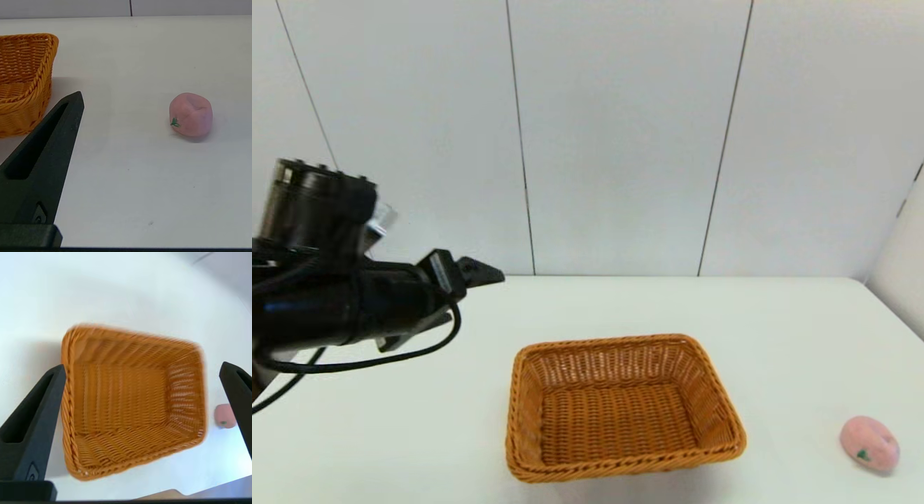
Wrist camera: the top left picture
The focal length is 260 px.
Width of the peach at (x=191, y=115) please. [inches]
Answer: 2.3 inches
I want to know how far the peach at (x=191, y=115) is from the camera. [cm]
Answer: 35.3 centimeters
